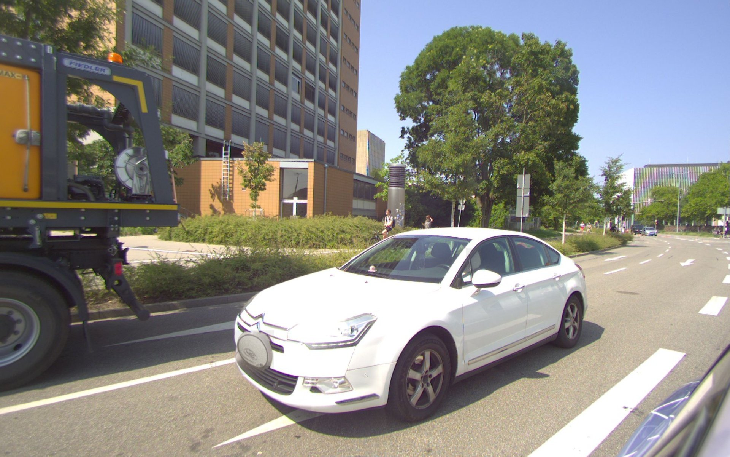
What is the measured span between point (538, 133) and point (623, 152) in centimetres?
636

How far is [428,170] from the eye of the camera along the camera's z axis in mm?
13135

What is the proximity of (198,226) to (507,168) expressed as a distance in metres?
22.4

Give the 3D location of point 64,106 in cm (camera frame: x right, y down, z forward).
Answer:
(-389, -149, 497)

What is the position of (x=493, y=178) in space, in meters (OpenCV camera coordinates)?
(10.87, -3.54, 30.70)

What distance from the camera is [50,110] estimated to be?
4.73 meters

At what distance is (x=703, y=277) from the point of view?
37.4 feet

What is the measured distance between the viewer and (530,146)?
98.5 feet

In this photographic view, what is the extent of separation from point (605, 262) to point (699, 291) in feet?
24.2

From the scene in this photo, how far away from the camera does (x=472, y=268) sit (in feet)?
13.5

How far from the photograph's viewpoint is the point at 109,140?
5.66 metres

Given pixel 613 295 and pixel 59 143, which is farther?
pixel 613 295

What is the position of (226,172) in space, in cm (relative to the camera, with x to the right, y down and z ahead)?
(-951, -351, 2678)

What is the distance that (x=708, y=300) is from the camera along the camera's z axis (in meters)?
7.64

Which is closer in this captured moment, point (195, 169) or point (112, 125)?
point (112, 125)

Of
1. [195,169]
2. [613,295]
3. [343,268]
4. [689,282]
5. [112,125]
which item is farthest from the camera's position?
[195,169]

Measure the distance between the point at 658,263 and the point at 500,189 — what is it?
16.7 meters

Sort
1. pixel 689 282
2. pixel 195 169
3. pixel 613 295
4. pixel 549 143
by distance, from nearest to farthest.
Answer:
pixel 613 295
pixel 689 282
pixel 195 169
pixel 549 143

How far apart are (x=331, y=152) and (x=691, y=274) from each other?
47760 millimetres

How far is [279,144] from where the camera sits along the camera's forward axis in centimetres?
4275

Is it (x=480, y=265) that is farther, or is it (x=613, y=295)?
(x=613, y=295)

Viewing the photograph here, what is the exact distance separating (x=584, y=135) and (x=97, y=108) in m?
34.8

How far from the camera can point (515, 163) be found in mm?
29124
